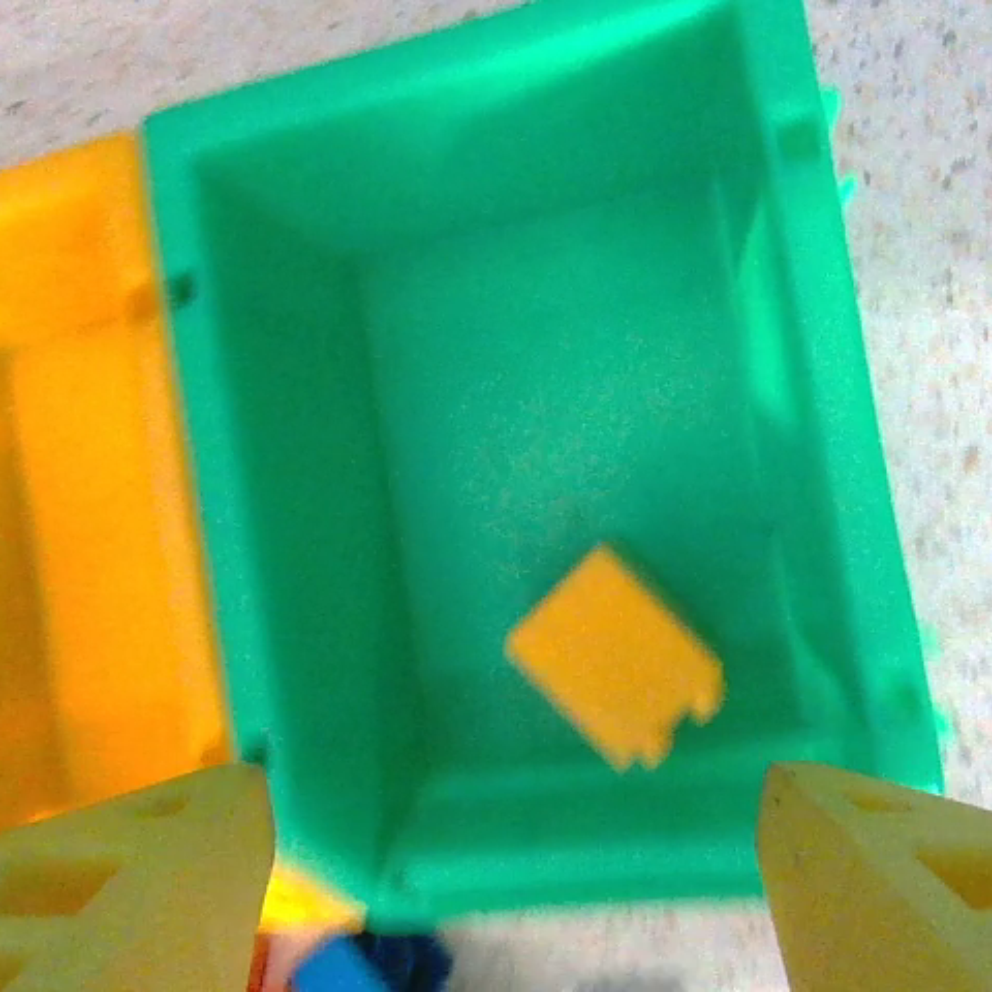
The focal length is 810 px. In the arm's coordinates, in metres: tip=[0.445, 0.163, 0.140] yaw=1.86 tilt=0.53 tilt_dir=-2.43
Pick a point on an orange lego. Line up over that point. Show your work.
Orange lego: pixel (602, 645)
Going straight down, the gripper lands at: (606, 668)
Error right in the picture ≈ -0.001 m
Error up in the picture ≈ 0.006 m
Picture right, in the arm's axes = (cos(yaw), sin(yaw)) = (cos(1.86), sin(1.86)) = (-0.285, 0.958)
Picture up, in the arm's axes = (-sin(yaw), cos(yaw)) = (-0.958, -0.285)
Move = error right * picture right + error up * picture up = -0.001 * (-0.285, 0.958) + 0.006 * (-0.958, -0.285) = (-0.005, -0.003) m
New position = tip + move = (0.445, 0.163) + (-0.005, -0.003) = (0.440, 0.160) m
Distance to move = sqrt((-0.005)^2 + (-0.003)^2) = 0.006 m
Lined up before moving (within 0.02 m)? 0.006 < 0.02, so yes
